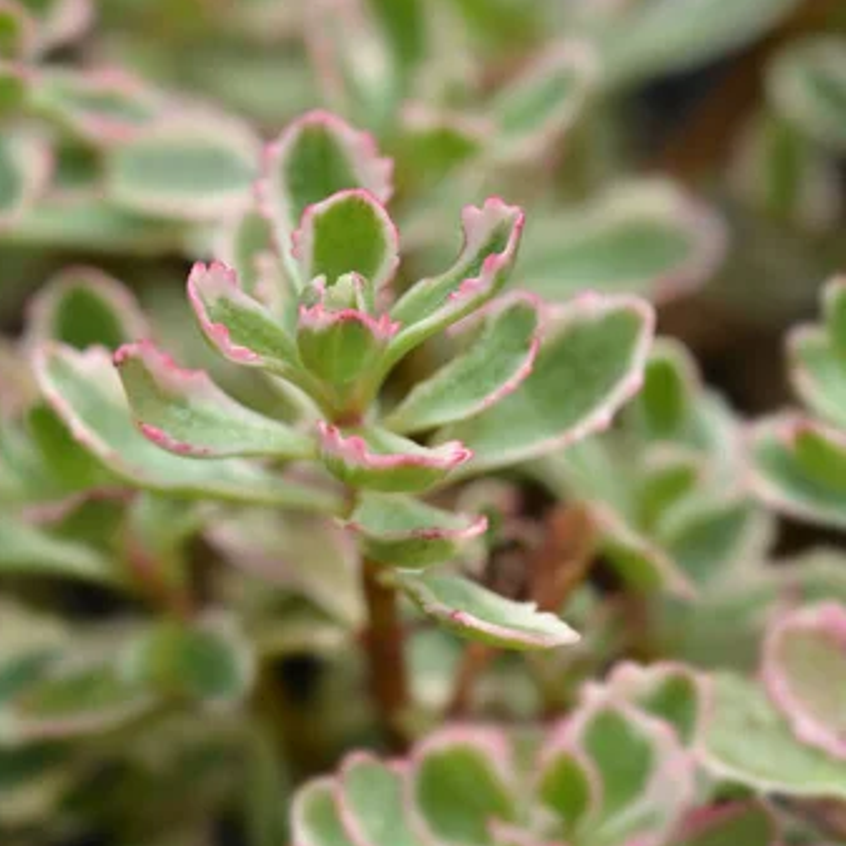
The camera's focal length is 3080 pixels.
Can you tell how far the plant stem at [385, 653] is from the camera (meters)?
0.241
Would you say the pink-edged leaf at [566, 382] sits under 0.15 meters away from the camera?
no
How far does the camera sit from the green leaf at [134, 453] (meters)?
0.224
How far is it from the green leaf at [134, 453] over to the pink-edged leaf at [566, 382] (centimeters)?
3.3
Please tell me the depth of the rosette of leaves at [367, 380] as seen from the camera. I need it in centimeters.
21.5
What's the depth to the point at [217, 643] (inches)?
9.9
